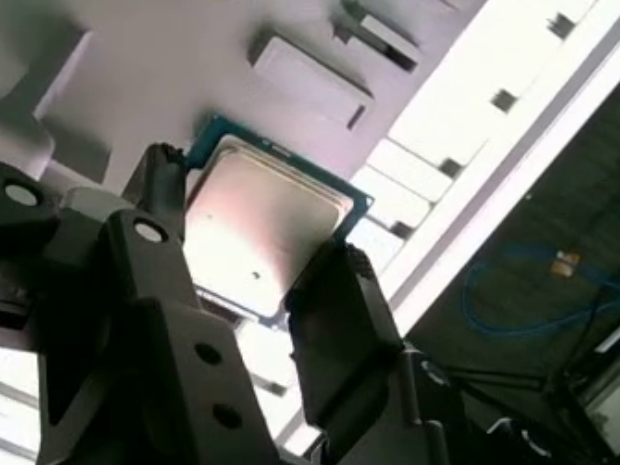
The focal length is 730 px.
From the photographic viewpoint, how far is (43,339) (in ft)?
0.349

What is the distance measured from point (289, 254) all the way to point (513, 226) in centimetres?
130.0

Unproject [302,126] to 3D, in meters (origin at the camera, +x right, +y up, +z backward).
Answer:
(-0.004, 0.049, -0.353)

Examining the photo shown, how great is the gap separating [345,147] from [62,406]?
0.893 feet

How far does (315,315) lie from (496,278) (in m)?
1.344

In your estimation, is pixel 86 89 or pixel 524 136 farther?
pixel 524 136

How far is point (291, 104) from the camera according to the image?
34.7cm

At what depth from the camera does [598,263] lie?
1.461m

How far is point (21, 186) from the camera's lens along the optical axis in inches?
4.17

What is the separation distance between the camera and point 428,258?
407mm

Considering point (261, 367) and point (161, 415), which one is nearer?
point (161, 415)

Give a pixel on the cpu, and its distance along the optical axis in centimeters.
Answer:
(267, 225), 14.9 centimeters

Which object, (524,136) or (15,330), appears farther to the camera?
(524,136)

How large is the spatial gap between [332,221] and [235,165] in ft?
0.076

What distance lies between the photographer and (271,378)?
0.427 m

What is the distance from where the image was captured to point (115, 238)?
10.5 cm

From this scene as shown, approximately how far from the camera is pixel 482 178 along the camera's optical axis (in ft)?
1.273

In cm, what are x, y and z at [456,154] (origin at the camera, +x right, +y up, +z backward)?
(7.1, 3.8, -38.0)
